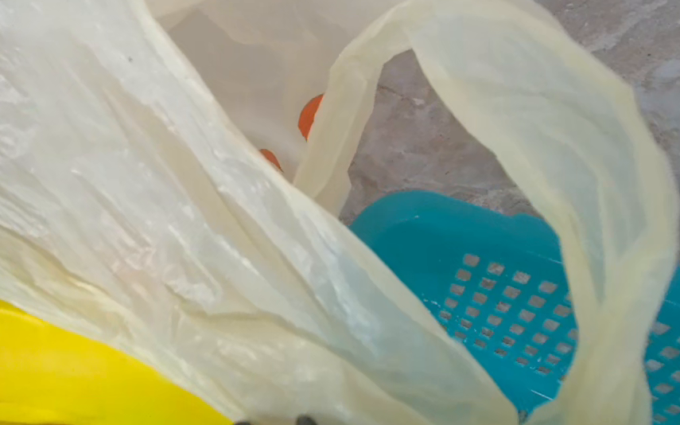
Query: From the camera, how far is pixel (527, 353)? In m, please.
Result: 0.293
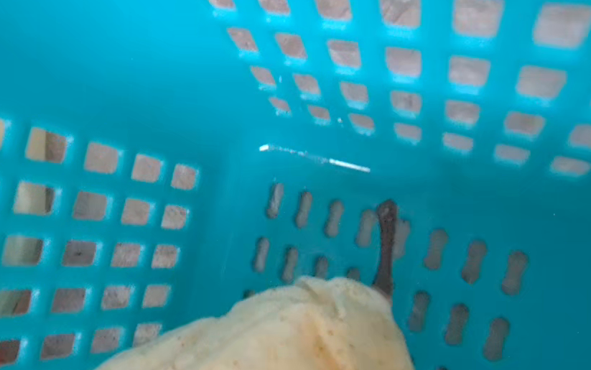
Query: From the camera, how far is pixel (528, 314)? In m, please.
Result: 0.121
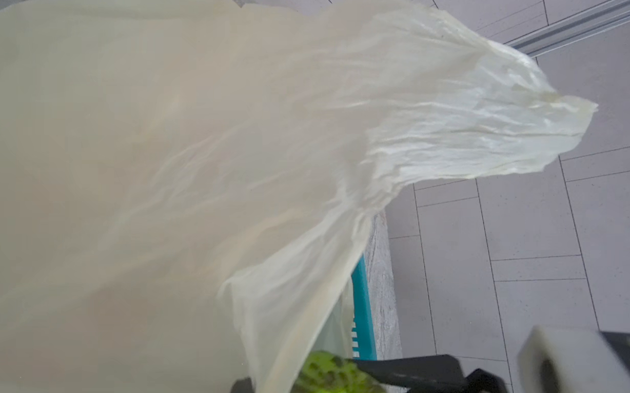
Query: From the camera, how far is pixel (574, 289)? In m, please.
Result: 0.741
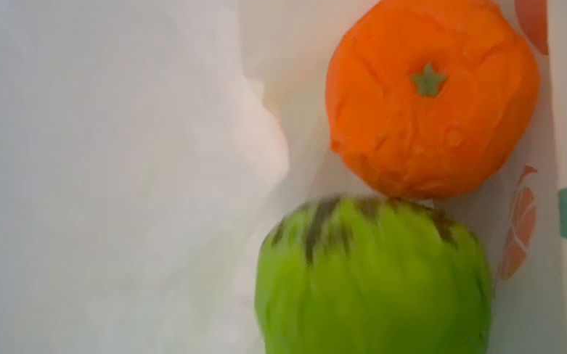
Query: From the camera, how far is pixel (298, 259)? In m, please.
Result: 0.142
